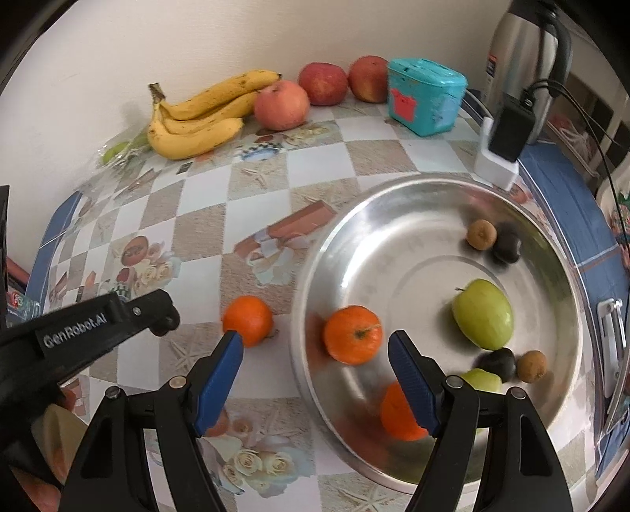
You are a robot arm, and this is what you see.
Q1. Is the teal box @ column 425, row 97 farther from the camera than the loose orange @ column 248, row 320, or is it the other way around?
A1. the teal box

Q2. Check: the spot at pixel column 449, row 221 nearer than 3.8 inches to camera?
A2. no

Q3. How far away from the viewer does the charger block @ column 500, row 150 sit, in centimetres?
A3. 17.3 centimetres

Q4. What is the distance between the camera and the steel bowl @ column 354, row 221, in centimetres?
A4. 16.9 centimetres

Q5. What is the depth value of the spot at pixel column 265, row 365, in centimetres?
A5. 16.2 centimetres

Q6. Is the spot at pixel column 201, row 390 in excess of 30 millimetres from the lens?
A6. yes

